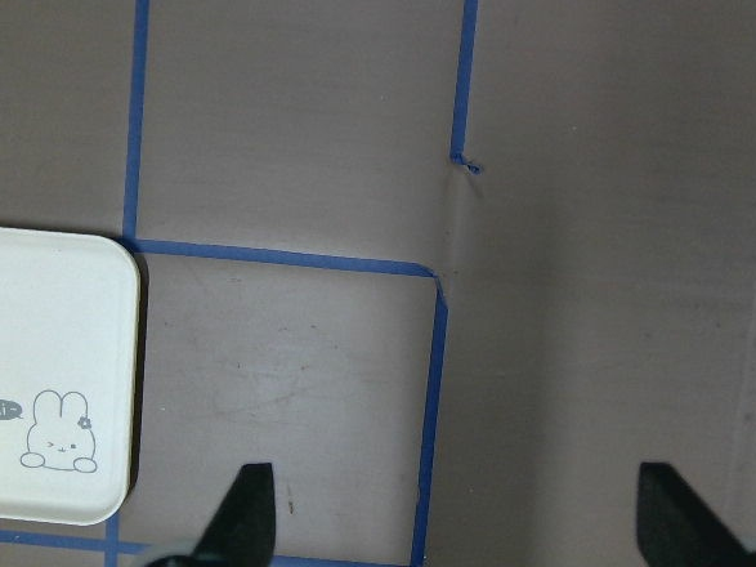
Q1. Is the tray at pixel (65, 334) positioned to the left or right of the gripper in this frame? Tell me briefly.
A1. Hmm, left.

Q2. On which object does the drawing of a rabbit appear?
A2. On the white tray.

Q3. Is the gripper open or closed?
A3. The gripper is open.

Q4. would 10 cm of forward travel leave the gripper short of the tray at pixel (65, 334)
A4. Yes

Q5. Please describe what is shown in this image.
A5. The image shows a greyish-brown surface marked with lines of blue tape, a white tray with a rabbit drawing at the left edge, and two dark gripper fingers at the bottom.

